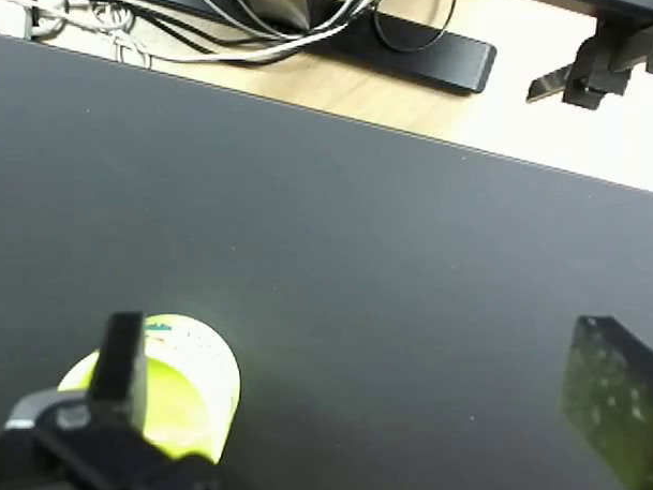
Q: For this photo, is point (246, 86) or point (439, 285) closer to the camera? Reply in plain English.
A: I'd say point (439, 285).
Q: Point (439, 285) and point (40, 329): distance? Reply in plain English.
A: The distance is about 0.8 ft.
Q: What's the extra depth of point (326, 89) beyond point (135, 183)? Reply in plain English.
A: My estimate is 2.7 ft.
